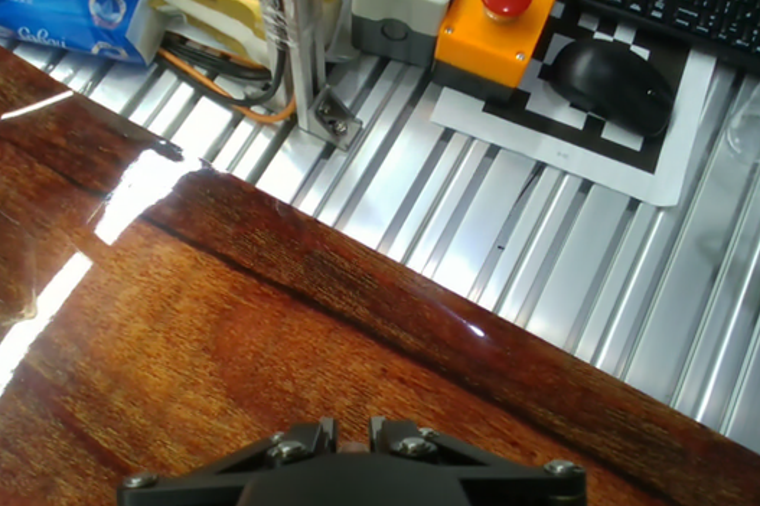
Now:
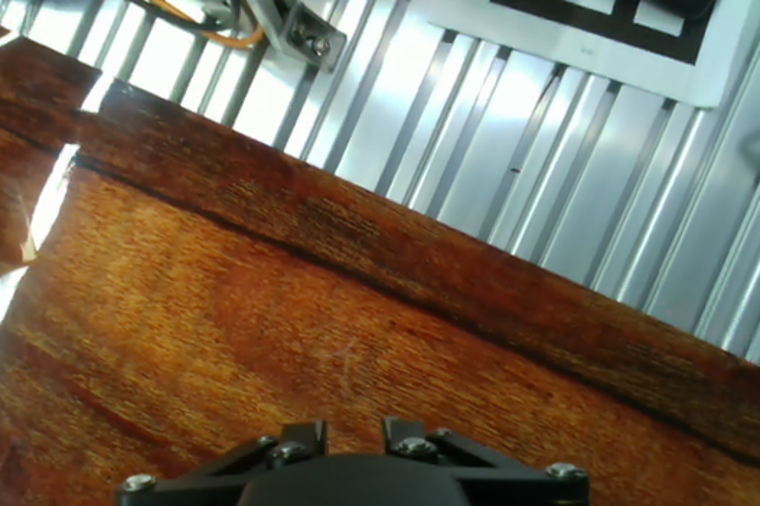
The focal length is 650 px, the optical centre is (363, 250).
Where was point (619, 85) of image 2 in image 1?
[590, 185]
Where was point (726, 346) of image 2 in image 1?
[699, 419]
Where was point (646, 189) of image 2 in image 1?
[617, 271]
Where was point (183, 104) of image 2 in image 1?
[214, 164]
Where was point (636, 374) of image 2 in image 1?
[616, 440]
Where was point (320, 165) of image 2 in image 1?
[330, 223]
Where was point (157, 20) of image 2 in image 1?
[202, 98]
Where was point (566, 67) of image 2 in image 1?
[544, 166]
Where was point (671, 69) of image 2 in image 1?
[634, 175]
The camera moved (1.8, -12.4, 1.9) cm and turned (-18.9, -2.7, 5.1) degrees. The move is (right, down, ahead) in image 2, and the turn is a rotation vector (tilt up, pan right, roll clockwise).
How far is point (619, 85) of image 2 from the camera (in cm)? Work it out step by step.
Match in image 1: (590, 185)
Lens distortion: small
With the camera's turn undone = (590, 185) rotated by (18.9, 2.7, -5.1) degrees = (632, -76)
Shift in y = -76 - 85 = -161 px
Pixels from centre = -76 - 250 = -326 px
Depth = (focal length · move down - pixels from centre · move ahead) / shift = (650 · (-12.4) - (-326) · 1.9) / (-161) = (-8060 - (-619.4)) / (-161) = -7440.6 / (-161) = 46.2 cm
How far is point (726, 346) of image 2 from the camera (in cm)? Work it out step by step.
Match in image 1: (699, 419)
Lens distortion: small
With the camera's turn undone = (699, 419) rotated by (18.9, 2.7, -5.1) degrees = (735, 171)
Shift in y = 171 - 346 = -175 px
Pixels from centre = 171 - 250 = -79 px
Depth = (focal length · move down - pixels from centre · move ahead) / shift = (650 · (-12.4) - (-79) · 1.9) / (-175) = (-8060 - (-150.1)) / (-175) = -7909.9 / (-175) = 45.2 cm
